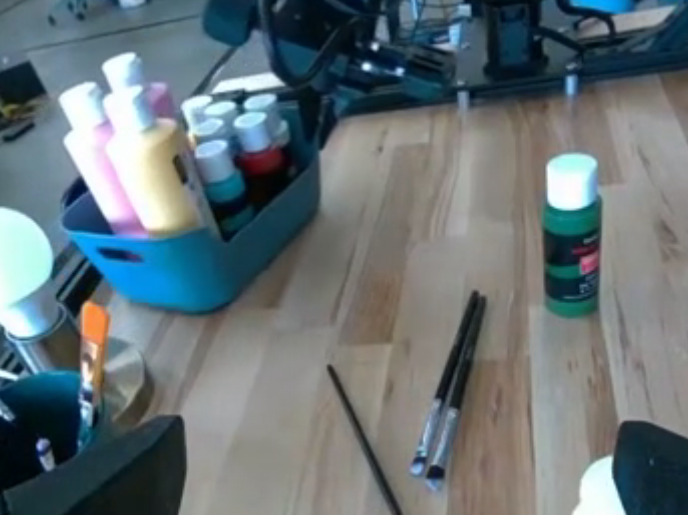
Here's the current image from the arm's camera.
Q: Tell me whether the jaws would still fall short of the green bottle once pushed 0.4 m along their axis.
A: No
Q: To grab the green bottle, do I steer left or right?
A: Right
